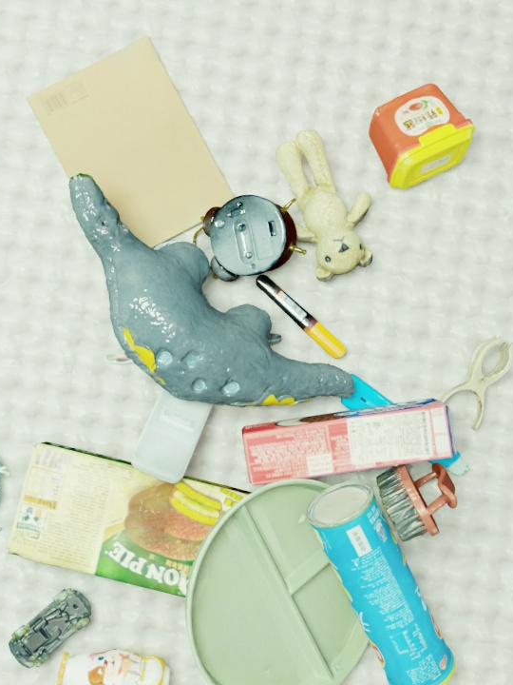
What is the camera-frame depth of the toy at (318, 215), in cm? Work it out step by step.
Opposite edges: (310, 130), (348, 272)
True size across the view ≈ 15.5 cm
Apparent size = sqrt((348 - 310)^2 + (272 - 130)^2) = 147 px
Focal length ≈ 870 px
Depth = focal length * true size / apparent size = 870 * 15.5 / 147 = 91.7 cm
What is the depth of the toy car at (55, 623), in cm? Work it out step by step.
Opposite edges: (16, 659), (86, 598)
True size across the view ≈ 9.5 cm
Apparent size = sqrt((86 - 16)^2 + (659 - 598)^2) = 93 px
Depth = focal length * true size / apparent size = 870 * 9.5 / 93 = 88.9 cm
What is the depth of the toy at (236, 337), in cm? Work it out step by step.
Opposite edges: (77, 175), (341, 397)
True size across the view ≈ 34.1 cm
Apparent size = sqrt((341 - 77)^2 + (397 - 175)^2) = 345 px
Depth = focal length * true size / apparent size = 870 * 34.1 / 345 = 86.0 cm
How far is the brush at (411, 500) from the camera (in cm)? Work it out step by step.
Opposite edges: (380, 501), (456, 501)
True size across the view ≈ 7.4 cm
Apparent size = 456 - 380 = 76 px
Depth = focal length * true size / apparent size = 870 * 7.4 / 76 = 84.7 cm
